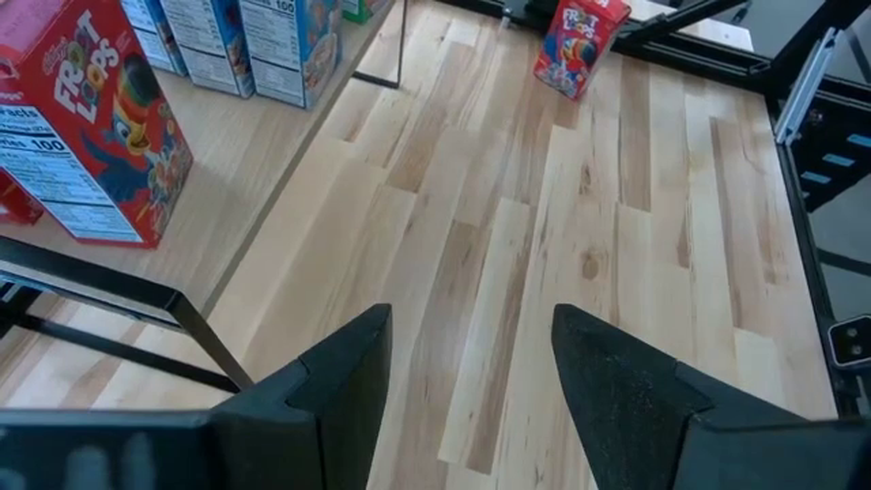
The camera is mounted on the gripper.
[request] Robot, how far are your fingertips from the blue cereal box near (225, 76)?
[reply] 0.286 metres
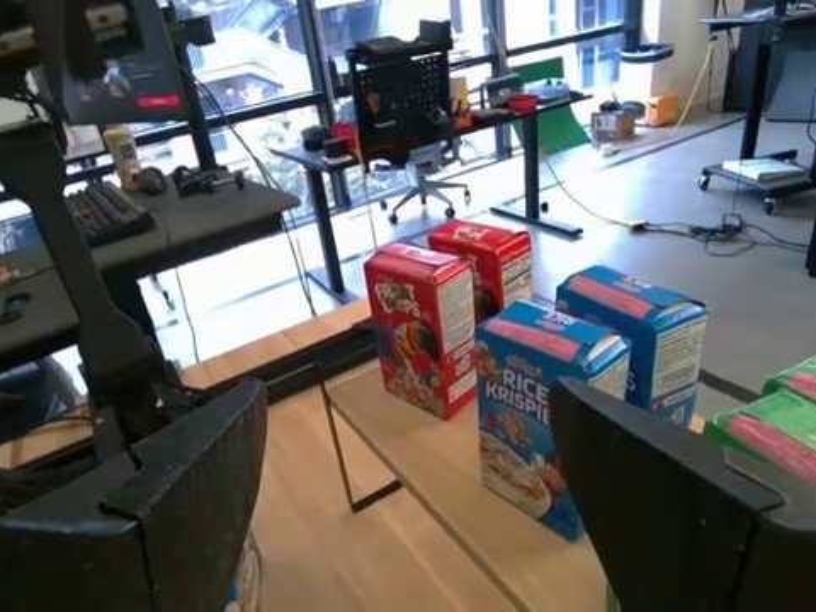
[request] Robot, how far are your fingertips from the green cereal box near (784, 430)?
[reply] 0.178 metres
